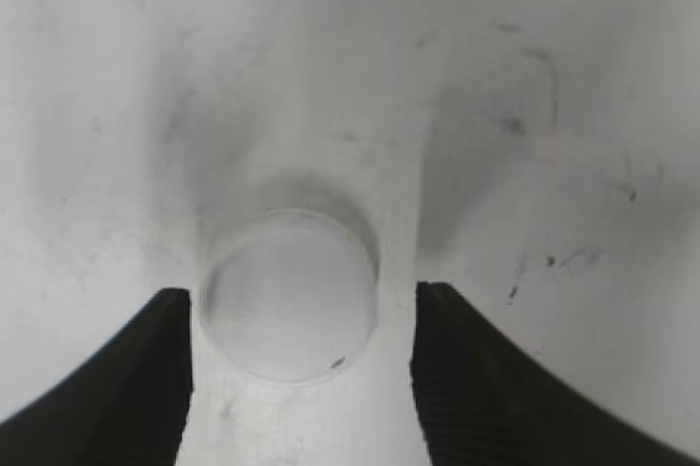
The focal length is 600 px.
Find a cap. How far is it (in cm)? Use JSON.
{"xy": [288, 294], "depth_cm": 12.8}
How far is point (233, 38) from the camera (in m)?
0.121
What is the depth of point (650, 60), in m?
0.119
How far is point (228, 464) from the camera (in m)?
0.155
